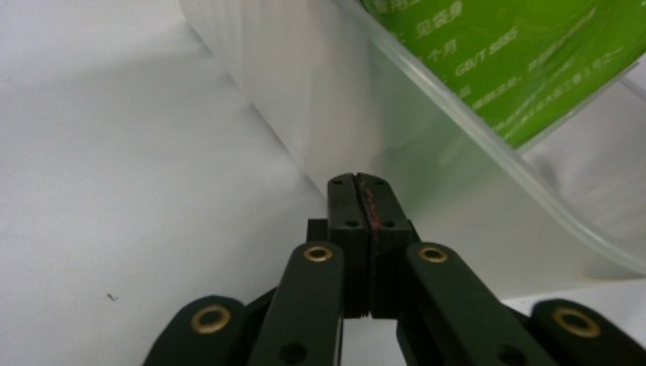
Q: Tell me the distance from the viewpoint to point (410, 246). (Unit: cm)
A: 7.3
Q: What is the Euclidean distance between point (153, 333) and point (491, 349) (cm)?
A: 11.5
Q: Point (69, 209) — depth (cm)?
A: 13.3
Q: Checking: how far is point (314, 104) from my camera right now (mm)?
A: 113
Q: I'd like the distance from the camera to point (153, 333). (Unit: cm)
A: 11.8
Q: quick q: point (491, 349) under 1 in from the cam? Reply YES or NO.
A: NO
